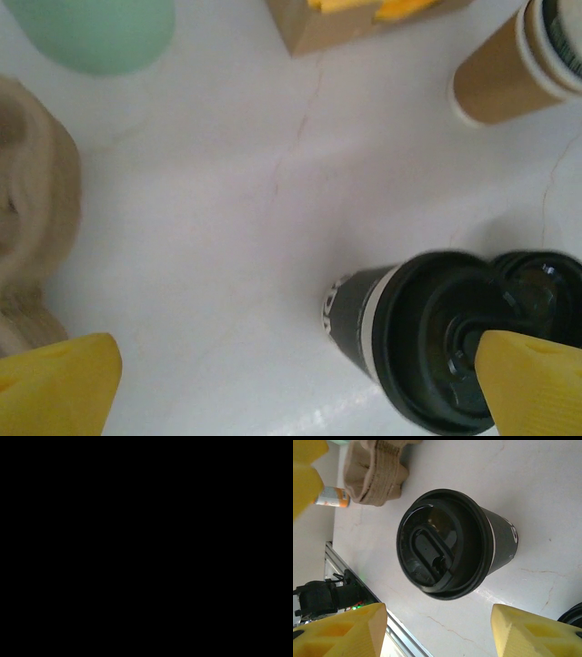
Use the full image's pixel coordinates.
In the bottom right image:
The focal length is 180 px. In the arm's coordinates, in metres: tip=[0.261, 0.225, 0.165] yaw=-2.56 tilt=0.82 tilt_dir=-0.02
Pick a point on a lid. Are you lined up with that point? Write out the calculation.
Lid: at (444, 544)
Where the gripper would land, going straight down: (524, 574)
Gap right in the image ≈ -0.017 m
Gap up in the image ≈ 0.035 m
Image right, in the arm's axes = (cos(yaw), sin(yaw)) = (cos(-2.56), sin(-2.56)) = (-0.836, -0.549)
Image up, in the arm's axes = (-sin(yaw), cos(yaw)) = (0.549, -0.836)
Move = gap right × image right + gap up × image up = -0.017 × (-0.836, -0.549) + 0.035 × (0.549, -0.836) = (0.033, -0.020) m
Goal = tip + move = (0.261, 0.225) + (0.033, -0.020) = (0.294, 0.205) m
Length of the move = √(0.033² + (-0.020)²) = 0.039 m
Lined up (within 0.02 m)? 0.039 ≥ 0.02, so no
